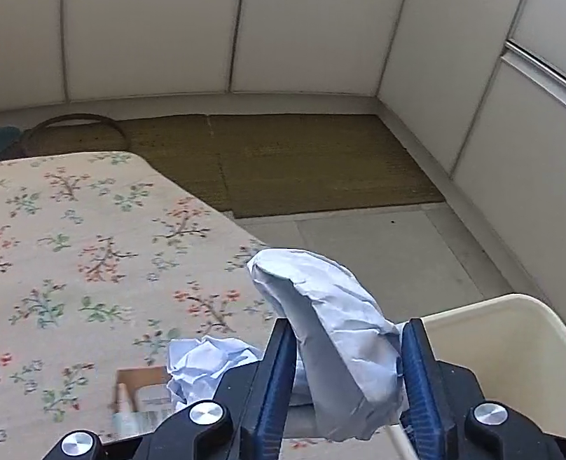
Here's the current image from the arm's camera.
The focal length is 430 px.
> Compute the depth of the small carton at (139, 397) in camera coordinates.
Roughly 25.2 centimetres.
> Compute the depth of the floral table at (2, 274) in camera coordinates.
Roughly 32.6 centimetres.
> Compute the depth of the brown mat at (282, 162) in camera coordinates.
Roughly 97.5 centimetres.
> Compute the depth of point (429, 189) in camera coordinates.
Roughly 97.8 centimetres.
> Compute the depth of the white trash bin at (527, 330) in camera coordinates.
Roughly 39.4 centimetres.
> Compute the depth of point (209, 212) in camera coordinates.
Roughly 44.6 centimetres.
